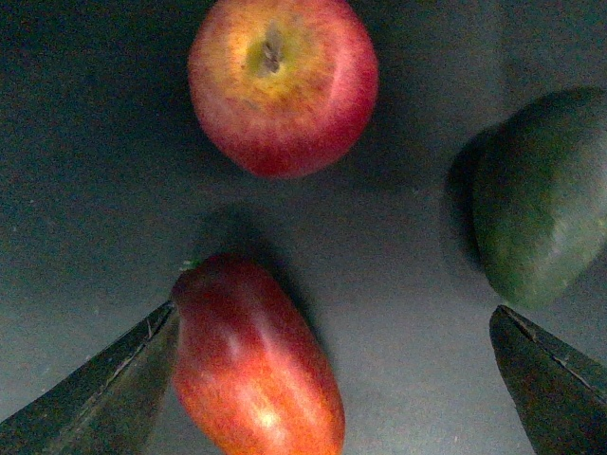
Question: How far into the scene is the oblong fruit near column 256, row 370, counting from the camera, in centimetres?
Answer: 14.9 centimetres

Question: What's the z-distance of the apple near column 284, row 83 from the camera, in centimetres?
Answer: 13.2 centimetres

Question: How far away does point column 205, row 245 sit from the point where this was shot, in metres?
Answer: 0.200 metres

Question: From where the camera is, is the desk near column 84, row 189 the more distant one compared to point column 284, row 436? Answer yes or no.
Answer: yes

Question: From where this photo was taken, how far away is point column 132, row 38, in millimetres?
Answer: 199 millimetres

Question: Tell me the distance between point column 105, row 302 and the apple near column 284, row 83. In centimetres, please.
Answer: 15.1 centimetres

